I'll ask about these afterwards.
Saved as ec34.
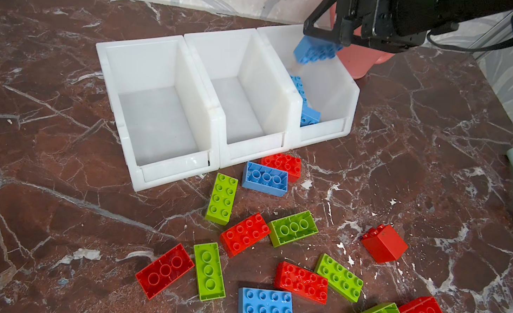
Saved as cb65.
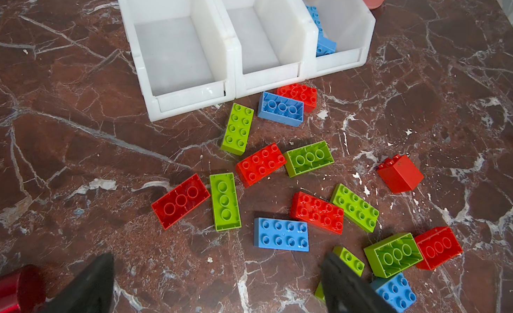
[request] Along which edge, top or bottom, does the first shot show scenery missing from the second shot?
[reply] top
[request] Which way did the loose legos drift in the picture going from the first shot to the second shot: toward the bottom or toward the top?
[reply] toward the top
